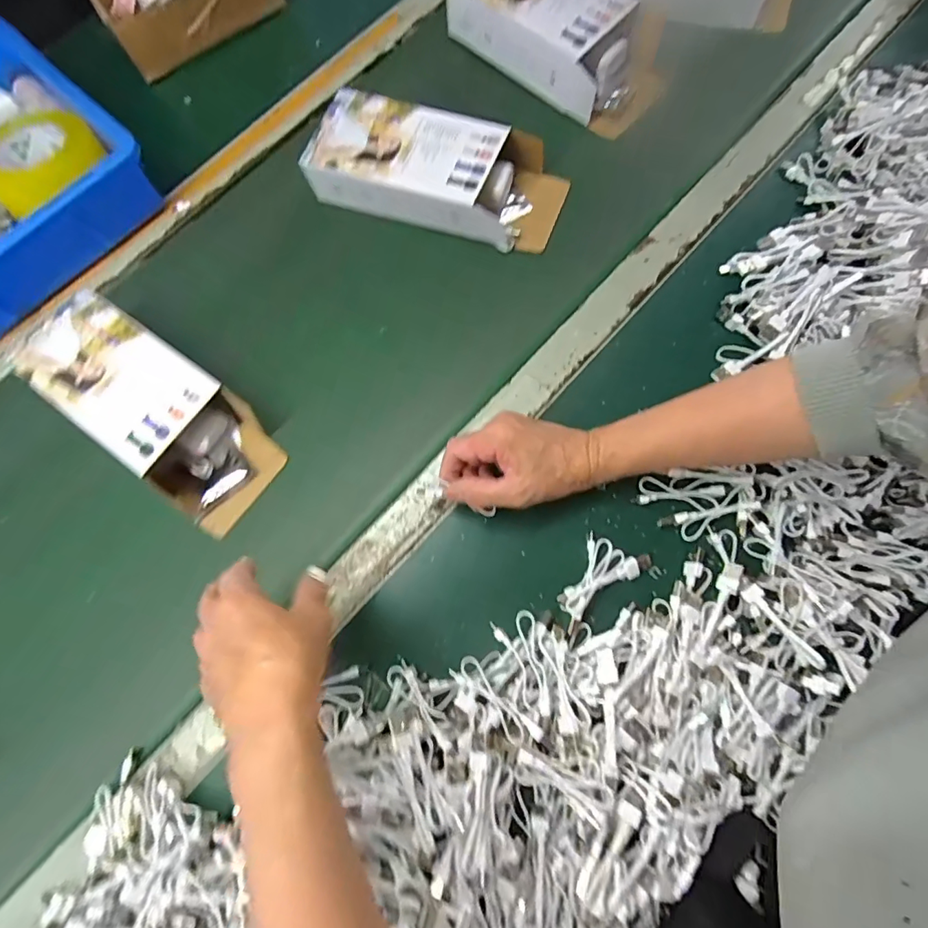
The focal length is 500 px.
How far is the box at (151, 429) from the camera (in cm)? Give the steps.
Endpoints: (45, 320), (259, 497)
True span ≈ 25.4 cm
Span in the image = sqrt((259 - 45)^2 + (497 - 320)^2) = 278 px
Depth = focal length * true span / span in the image = 500 * 25.4 / 278 = 45.7 cm
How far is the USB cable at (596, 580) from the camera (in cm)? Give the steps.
Endpoints: (567, 633), (650, 558)
True span ≈ 8.6 cm
Span in the image = sqrt((650 - 567)^2 + (633 - 558)^2) = 112 px
Depth = focal length * true span / span in the image = 500 * 8.6 / 112 = 38.4 cm
